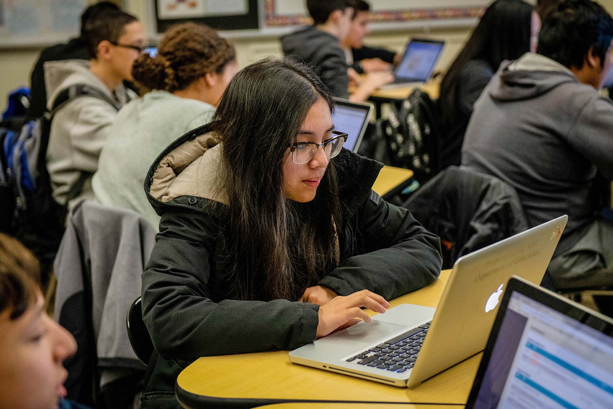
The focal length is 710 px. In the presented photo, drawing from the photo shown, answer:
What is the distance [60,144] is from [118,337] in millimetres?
1236

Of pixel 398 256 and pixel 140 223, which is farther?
pixel 140 223

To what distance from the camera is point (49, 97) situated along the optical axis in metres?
3.05

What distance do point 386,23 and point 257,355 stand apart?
522 cm

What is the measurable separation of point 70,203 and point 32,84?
3.82 ft

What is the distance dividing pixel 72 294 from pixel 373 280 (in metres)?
0.88

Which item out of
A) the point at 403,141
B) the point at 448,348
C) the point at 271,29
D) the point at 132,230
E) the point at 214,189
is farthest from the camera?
the point at 271,29

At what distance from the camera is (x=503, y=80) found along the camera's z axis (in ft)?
7.74

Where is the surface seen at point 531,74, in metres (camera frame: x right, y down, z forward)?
(0.72, -0.41, 2.27)

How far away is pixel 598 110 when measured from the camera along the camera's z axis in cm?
210

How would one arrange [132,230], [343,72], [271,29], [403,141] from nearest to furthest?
[132,230] → [403,141] → [343,72] → [271,29]

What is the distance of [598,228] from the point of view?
225 centimetres

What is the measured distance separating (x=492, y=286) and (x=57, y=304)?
1.24 metres

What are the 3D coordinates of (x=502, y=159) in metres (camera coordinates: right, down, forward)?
(0.64, -0.15, 2.32)

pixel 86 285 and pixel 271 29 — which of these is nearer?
pixel 86 285

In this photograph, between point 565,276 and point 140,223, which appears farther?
point 565,276

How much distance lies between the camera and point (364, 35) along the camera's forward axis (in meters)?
5.26

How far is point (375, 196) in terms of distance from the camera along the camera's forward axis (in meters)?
1.61

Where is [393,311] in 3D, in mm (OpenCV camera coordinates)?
(164, 203, 1347)

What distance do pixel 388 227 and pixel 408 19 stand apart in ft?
15.5

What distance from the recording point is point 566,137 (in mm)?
2170

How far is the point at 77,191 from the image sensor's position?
8.95ft

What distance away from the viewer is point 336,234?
1.55 m
